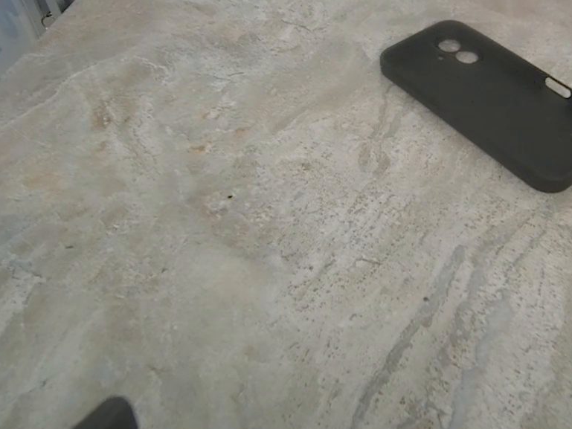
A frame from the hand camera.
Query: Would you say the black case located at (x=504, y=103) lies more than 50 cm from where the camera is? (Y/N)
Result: N
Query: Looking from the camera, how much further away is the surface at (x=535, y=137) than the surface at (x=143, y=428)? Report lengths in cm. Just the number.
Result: 5.2
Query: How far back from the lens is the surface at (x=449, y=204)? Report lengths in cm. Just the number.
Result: 25.0
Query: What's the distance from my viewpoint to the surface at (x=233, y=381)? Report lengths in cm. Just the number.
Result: 21.4
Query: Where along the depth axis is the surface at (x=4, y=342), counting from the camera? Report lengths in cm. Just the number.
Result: 24.3
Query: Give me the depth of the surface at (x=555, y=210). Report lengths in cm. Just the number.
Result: 23.7
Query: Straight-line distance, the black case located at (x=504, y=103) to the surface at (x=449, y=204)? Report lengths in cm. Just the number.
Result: 8.2
